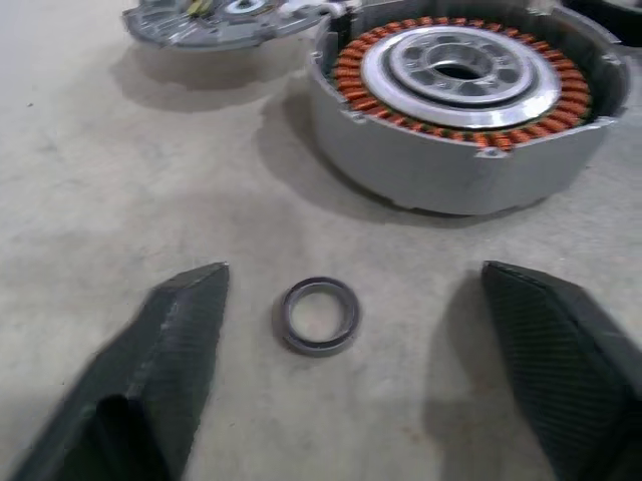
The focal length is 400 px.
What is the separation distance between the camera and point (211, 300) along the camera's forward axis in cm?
9.3

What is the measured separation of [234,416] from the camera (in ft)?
0.282

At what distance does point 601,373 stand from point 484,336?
0.118 ft

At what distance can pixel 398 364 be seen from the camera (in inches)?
3.63

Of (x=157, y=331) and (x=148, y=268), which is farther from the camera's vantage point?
(x=148, y=268)

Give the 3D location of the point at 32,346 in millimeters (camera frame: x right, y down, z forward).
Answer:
(-72, 26, 97)

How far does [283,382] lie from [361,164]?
62mm

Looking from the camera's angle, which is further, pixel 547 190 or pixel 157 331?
pixel 547 190

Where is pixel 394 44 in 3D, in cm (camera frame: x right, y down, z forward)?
(2.5, -6.8, 13.3)

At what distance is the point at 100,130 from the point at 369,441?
0.141 meters

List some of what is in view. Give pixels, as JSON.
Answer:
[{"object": "small metal ring", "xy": [318, 315]}]

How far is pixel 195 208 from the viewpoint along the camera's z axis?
0.399 feet

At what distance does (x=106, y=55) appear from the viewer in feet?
0.593

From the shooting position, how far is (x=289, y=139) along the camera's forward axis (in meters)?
0.140

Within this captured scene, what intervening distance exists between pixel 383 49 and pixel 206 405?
0.390 feet

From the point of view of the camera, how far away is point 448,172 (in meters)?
0.099

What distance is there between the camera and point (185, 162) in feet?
0.441

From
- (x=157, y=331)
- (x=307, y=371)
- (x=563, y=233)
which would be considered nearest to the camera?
(x=157, y=331)
